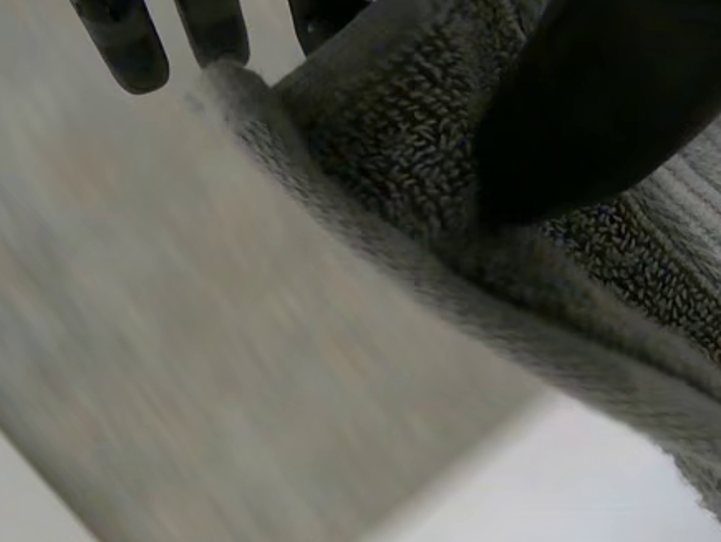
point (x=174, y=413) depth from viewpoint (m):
0.577
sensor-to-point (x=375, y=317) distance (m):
0.587
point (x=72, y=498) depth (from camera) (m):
0.574
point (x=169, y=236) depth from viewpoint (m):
0.566
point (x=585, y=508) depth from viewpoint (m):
0.444
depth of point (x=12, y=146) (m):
0.548
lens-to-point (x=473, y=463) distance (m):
0.602
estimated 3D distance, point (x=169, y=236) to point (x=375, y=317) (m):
0.190
